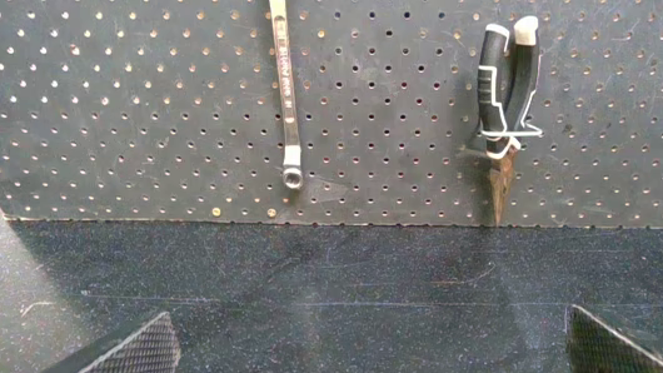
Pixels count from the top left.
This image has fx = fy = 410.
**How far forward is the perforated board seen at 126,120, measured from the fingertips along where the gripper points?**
247 mm.

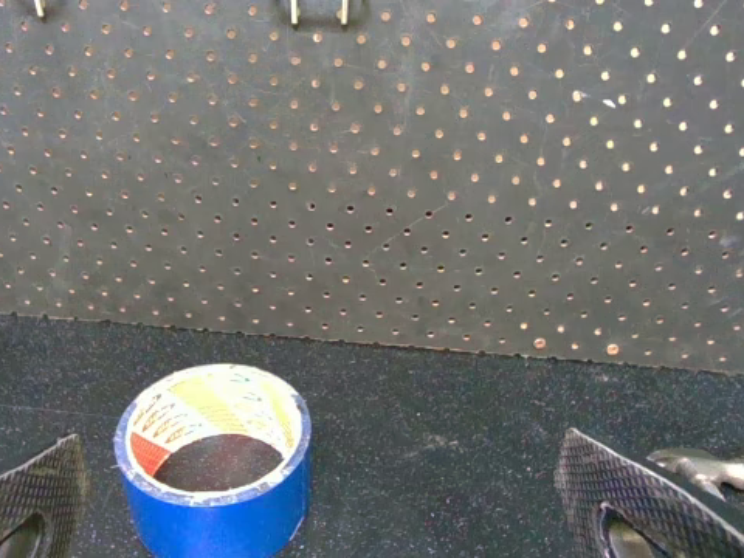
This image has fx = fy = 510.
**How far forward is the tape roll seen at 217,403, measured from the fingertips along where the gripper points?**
139 mm.

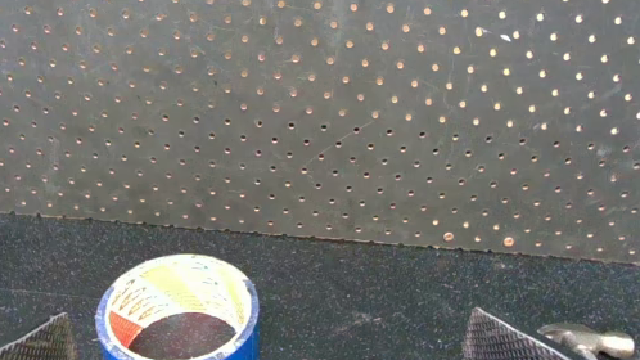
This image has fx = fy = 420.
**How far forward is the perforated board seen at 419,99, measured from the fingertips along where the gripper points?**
236 mm.

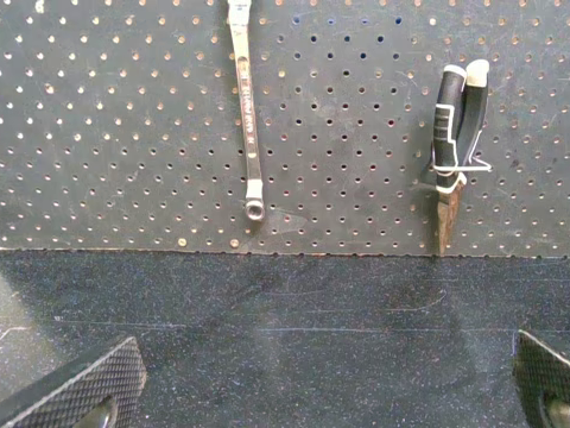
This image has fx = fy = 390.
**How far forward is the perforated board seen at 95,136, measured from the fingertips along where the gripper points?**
248 mm.

